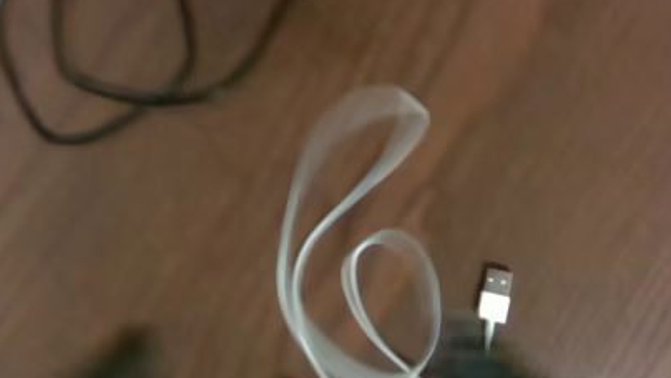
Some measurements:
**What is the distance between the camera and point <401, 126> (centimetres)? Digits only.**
30.3

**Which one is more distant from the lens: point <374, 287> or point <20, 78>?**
point <20, 78>

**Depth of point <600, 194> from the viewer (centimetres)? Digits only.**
28.0

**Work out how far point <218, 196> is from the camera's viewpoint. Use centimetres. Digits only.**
32.1

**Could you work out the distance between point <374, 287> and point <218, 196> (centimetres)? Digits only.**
10.6

